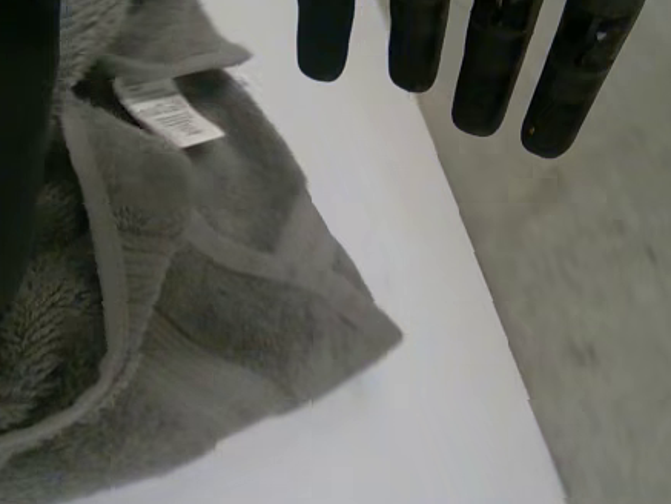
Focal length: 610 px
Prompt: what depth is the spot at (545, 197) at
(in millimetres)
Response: 676 mm

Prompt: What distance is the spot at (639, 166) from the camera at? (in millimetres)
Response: 628 mm

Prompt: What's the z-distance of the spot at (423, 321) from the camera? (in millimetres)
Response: 583 mm

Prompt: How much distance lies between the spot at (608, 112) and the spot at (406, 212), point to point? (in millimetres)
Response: 239 mm

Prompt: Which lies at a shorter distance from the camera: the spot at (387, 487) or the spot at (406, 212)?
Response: the spot at (387, 487)

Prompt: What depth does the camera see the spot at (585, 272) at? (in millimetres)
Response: 646 mm

